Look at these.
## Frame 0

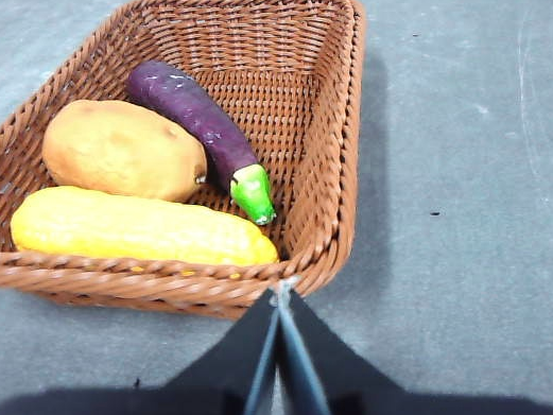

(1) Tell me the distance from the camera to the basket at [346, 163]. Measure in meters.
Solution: 0.223m
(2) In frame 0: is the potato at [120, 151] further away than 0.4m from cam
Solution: no
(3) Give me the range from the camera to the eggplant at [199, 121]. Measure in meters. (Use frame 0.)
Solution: 0.280m
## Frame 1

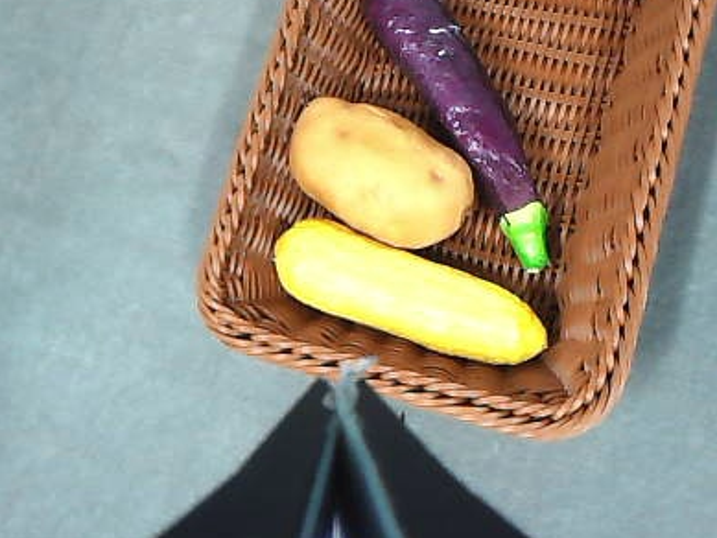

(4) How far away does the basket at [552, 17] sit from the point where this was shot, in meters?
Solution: 0.434m
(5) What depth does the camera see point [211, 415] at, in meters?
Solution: 0.434m
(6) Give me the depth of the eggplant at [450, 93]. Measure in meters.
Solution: 0.389m
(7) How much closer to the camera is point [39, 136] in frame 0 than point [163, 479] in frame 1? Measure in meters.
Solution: 0.159m
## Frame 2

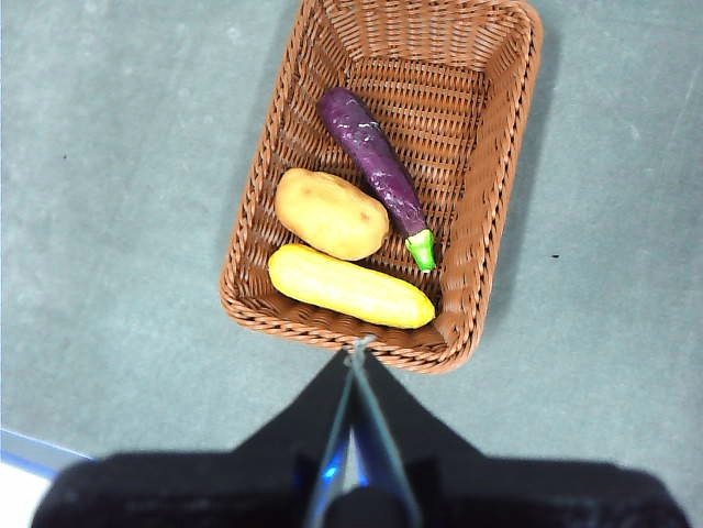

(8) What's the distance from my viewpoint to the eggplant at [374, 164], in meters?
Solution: 0.380m
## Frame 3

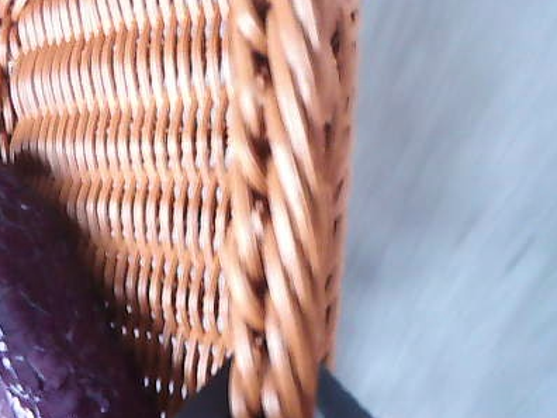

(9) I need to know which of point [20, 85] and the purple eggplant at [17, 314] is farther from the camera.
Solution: point [20, 85]
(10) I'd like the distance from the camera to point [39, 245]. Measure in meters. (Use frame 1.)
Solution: 0.470m
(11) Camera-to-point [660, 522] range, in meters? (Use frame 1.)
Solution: 0.386m
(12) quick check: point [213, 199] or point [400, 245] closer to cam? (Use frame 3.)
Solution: point [213, 199]
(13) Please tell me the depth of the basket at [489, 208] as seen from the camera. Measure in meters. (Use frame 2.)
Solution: 0.354m
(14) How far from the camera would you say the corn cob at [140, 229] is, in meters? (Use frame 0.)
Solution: 0.218m
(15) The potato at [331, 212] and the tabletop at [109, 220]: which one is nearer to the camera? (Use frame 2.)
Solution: the potato
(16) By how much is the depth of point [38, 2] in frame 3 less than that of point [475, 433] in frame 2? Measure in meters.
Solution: 0.176m
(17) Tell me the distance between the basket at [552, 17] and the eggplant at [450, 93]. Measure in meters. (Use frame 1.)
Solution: 0.089m
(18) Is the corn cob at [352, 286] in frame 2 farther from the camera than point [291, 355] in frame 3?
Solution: yes
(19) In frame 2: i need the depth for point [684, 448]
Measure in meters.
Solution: 0.363m
